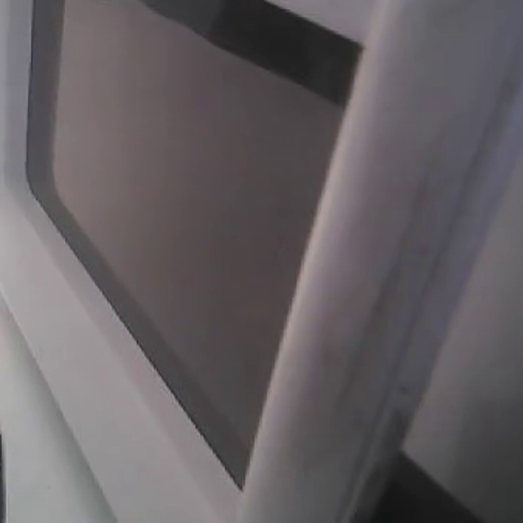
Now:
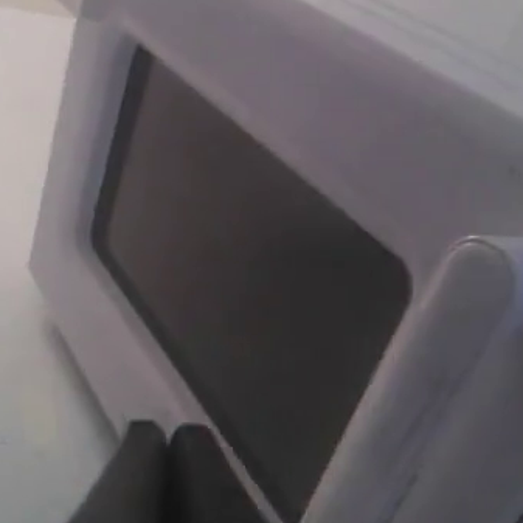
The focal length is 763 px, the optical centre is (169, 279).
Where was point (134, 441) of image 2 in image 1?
on the gripper
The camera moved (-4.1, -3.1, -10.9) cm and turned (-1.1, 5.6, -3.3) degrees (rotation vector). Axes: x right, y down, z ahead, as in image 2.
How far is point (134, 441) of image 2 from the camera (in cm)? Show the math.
In image 1: it moves with the camera, so can't triangulate
Depth ≈ 10.9 cm
